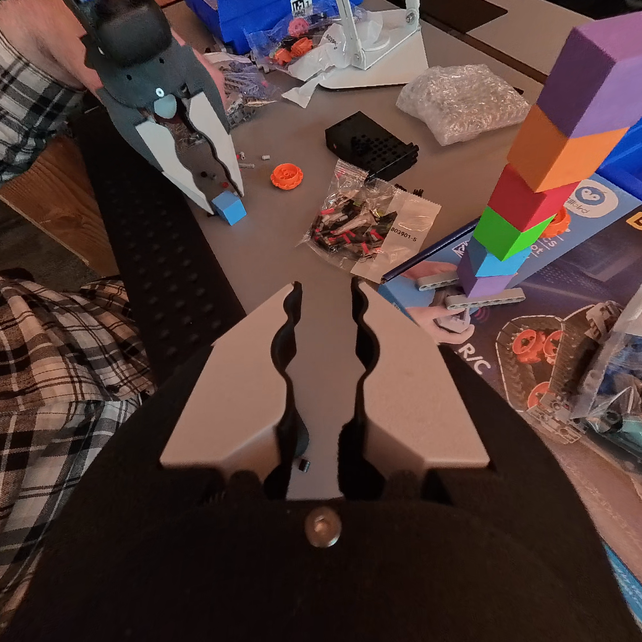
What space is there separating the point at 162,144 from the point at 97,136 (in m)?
0.272

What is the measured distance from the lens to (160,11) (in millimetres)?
185

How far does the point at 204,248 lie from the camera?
0.340 metres

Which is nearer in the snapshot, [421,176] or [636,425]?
[636,425]

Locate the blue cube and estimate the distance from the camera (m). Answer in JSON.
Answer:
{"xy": [233, 207], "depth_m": 0.357}

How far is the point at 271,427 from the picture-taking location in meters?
0.070

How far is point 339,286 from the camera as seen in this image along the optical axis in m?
0.318

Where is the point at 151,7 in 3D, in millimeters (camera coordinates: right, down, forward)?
(-101, -188, 181)

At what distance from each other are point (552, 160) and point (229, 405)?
0.149 meters

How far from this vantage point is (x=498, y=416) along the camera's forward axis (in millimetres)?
72

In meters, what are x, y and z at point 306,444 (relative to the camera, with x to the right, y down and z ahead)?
(-0.011, 0.098, 0.249)

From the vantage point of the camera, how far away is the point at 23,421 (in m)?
0.212

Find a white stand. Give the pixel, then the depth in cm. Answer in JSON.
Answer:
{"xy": [381, 45], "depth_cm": 47.4}

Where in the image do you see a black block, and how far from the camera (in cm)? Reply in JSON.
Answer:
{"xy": [372, 145], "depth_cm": 36.7}

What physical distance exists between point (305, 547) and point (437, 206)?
0.362 meters

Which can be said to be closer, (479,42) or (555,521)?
(555,521)

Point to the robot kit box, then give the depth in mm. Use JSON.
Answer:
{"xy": [579, 327], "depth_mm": 211}

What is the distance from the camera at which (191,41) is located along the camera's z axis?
581mm

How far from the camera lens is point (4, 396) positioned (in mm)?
216

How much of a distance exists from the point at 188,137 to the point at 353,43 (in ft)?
0.902

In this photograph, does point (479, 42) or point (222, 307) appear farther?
point (479, 42)
